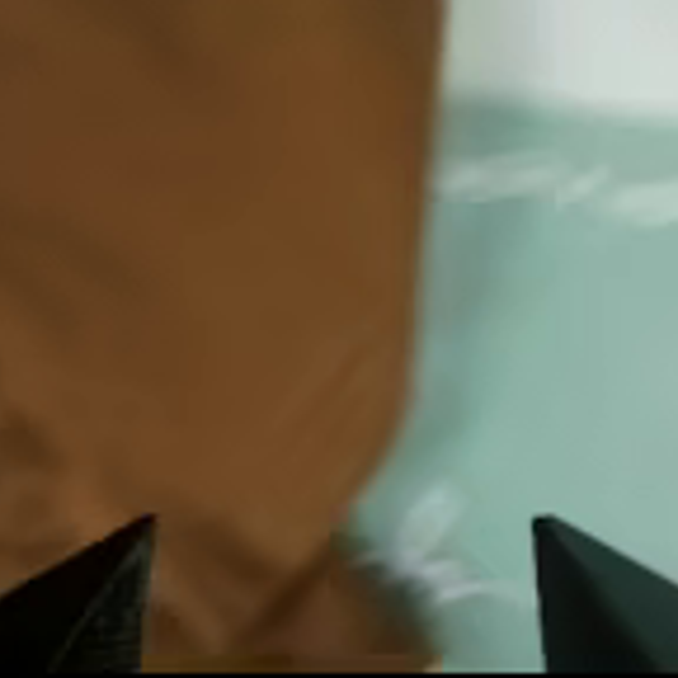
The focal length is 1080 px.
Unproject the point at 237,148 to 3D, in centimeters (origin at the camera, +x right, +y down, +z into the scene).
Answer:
(-2.5, -4.6, 26.2)

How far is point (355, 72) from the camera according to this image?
0.24 metres

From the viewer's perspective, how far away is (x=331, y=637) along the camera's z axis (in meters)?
0.32

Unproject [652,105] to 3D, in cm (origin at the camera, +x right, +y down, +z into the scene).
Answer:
(6.5, -4.9, 22.5)

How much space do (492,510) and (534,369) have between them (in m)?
0.04

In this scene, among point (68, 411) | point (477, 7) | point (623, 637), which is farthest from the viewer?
point (68, 411)

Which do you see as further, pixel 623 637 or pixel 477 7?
pixel 477 7

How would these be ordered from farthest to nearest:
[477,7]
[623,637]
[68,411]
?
[68,411], [477,7], [623,637]

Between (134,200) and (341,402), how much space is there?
7.5cm

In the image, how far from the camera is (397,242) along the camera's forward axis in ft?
0.85

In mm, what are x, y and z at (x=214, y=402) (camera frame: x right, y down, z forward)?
(-35, 18, 299)

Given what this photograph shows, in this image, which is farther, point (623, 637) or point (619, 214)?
point (619, 214)

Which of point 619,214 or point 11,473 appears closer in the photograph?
point 619,214

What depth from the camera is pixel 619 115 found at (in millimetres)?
228

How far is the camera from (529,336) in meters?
0.26

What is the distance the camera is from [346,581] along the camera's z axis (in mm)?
310

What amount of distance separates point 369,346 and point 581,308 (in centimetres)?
5.5

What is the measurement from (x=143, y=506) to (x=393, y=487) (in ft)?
0.27

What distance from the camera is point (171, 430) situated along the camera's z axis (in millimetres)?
310

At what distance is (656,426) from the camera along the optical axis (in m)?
0.25

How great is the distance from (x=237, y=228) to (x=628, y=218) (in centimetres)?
9.6

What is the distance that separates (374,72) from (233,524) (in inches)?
5.59

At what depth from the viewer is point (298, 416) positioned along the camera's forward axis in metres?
0.29
